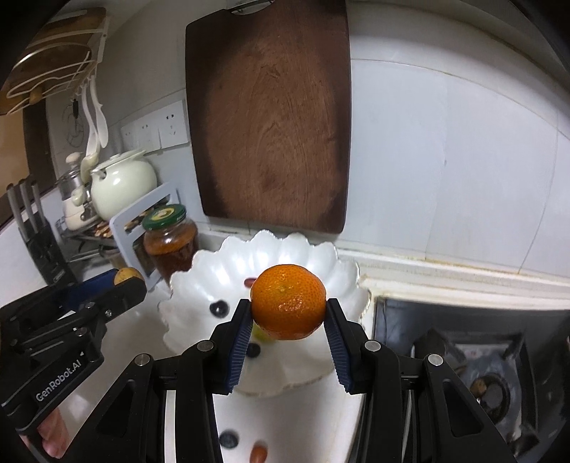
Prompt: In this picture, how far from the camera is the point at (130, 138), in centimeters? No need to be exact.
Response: 40

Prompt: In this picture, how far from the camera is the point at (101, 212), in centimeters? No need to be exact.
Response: 32

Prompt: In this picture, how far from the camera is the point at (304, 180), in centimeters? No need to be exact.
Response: 31

